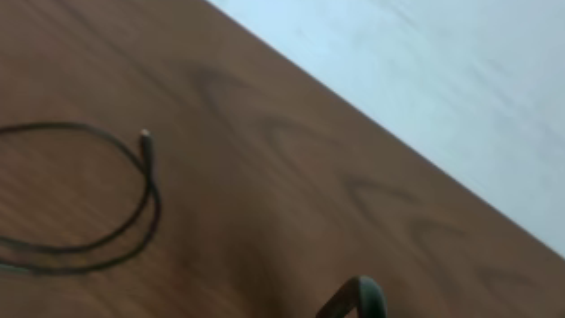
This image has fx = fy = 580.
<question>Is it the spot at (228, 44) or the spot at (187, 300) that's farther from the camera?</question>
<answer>the spot at (228, 44)</answer>
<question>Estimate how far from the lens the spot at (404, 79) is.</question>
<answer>roughly 64.4 cm</answer>
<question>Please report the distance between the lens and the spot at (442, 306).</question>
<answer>roughly 61.3 cm</answer>
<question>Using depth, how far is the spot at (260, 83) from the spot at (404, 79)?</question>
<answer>roughly 15.9 cm</answer>
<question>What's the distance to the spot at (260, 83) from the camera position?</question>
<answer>roughly 65.2 cm</answer>
